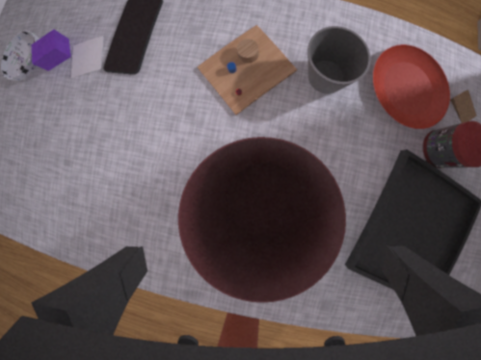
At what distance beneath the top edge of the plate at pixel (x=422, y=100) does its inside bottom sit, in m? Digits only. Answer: 0.018
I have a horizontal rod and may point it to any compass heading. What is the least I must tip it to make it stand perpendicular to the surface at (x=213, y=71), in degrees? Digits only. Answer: 90
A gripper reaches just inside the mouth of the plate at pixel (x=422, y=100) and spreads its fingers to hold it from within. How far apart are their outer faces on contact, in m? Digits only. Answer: 0.145
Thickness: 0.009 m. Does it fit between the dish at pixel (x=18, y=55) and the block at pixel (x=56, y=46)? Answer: yes
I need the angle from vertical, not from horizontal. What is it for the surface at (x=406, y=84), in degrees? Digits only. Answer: 90
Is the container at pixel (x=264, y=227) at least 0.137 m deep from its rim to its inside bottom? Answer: yes
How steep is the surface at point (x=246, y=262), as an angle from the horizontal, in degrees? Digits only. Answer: 88
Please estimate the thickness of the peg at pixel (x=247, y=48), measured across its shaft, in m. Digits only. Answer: 0.033
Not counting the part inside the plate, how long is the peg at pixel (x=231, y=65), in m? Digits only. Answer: 0.017
